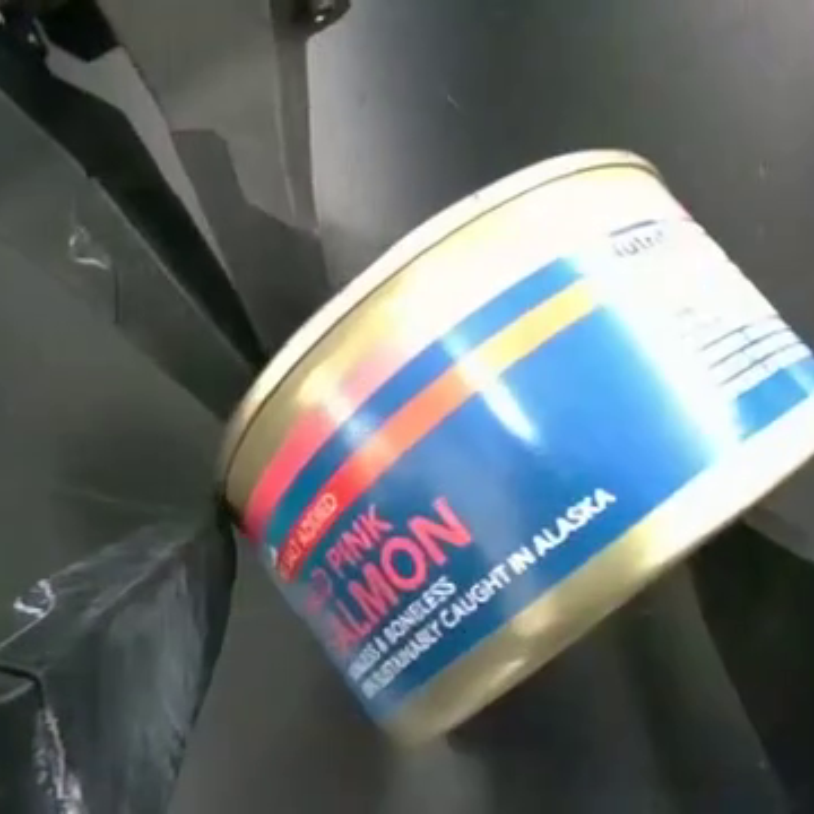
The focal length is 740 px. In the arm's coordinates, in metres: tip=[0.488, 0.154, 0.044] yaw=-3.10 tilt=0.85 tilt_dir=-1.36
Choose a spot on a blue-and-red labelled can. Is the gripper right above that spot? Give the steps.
Blue-and-red labelled can: at (550, 394)
Spot straight below the gripper: (477, 527)
Error right in the image: about 0.011 m
Error up in the image: about 0.005 m
Image right, in the arm's axes = (cos(yaw), sin(yaw)) = (cos(-3.10), sin(-3.10)) = (-0.999, -0.042)
Image up, in the arm's axes = (-sin(yaw), cos(yaw)) = (0.042, -0.999)
Move = error right * image right + error up * image up = 0.011 * (-0.999, -0.042) + 0.005 * (0.042, -0.999) = (-0.011, -0.005) m
Goal = tip + move = (0.488, 0.154) + (-0.011, -0.005) = (0.477, 0.149) m
Distance to move = sqrt((-0.011)^2 + (-0.005)^2) = 0.012 m
Lined up (within 0.02 m)? 0.012 < 0.02, so yes
